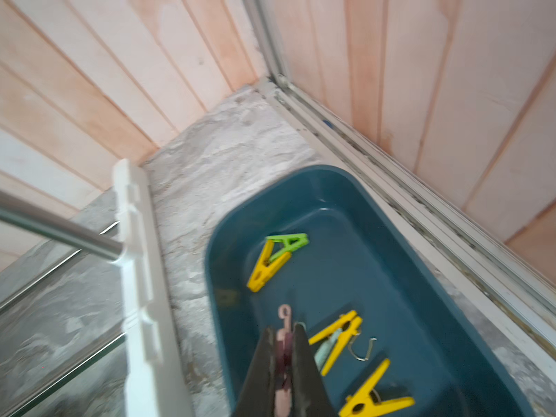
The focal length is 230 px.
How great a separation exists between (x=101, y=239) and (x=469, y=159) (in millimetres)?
376

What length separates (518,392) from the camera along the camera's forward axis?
0.407ft

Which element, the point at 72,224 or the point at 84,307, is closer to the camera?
the point at 72,224

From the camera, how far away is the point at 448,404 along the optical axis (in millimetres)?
171

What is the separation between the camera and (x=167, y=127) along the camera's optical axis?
44.4cm

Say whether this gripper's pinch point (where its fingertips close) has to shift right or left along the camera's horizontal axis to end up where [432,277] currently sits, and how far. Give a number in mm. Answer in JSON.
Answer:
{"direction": "right", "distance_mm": 106}

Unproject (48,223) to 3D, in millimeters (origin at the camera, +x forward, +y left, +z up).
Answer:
(223, 213, -13)

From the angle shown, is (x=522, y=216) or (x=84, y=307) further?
(x=84, y=307)

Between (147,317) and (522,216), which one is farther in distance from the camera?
(147,317)

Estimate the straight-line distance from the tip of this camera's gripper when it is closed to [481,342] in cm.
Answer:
12.9

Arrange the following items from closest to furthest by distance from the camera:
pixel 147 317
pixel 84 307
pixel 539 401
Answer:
pixel 539 401 → pixel 147 317 → pixel 84 307

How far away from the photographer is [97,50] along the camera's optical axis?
34.0 cm

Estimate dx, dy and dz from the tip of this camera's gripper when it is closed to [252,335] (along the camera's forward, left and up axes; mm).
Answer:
(134, 28, -66)

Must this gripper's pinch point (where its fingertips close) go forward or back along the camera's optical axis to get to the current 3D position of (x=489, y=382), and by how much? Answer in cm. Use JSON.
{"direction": "forward", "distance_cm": 4.4}

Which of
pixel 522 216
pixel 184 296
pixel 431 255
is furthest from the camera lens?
pixel 184 296

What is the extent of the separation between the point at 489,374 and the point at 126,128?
53.1 centimetres

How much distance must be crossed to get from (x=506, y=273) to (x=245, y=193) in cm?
29.6

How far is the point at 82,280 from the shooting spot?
375 millimetres

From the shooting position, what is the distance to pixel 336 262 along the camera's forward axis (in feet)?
0.81

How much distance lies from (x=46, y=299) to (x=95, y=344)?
15.7 cm

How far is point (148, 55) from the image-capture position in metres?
0.37

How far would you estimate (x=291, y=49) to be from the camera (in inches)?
14.54

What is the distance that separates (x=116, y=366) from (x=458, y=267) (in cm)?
39.2

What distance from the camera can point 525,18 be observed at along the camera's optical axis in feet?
0.39

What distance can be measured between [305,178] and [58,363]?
39.9cm

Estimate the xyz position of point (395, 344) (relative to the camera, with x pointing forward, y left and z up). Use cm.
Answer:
(20.0, -10.2, -11.0)

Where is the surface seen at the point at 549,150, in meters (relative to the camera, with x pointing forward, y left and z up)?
(0.144, -0.175, 0.035)
